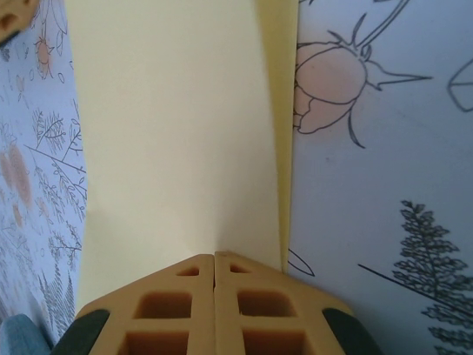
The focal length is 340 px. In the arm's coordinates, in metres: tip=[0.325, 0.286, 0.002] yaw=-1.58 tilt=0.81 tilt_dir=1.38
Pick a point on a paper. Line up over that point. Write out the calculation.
Paper: at (177, 110)
Going straight down, the gripper lands at: (218, 268)
Error right in the image: about -0.013 m
Error up in the image: about 0.043 m
Image right, in the arm's axes = (cos(yaw), sin(yaw)) = (cos(-1.58), sin(-1.58)) = (-0.009, -1.000)
Image up, in the arm's axes = (-sin(yaw), cos(yaw)) = (1.000, -0.009)
Move = error right * image right + error up * image up = -0.013 * (-0.009, -1.000) + 0.043 * (1.000, -0.009) = (0.043, 0.013) m
Target = tip + move = (0.325, 0.286) + (0.043, 0.013) = (0.368, 0.299) m
Length of the move = sqrt(0.043^2 + 0.013^2) = 0.045 m
Lined up before moving (within 0.02 m)? 0.045 >= 0.02, so no
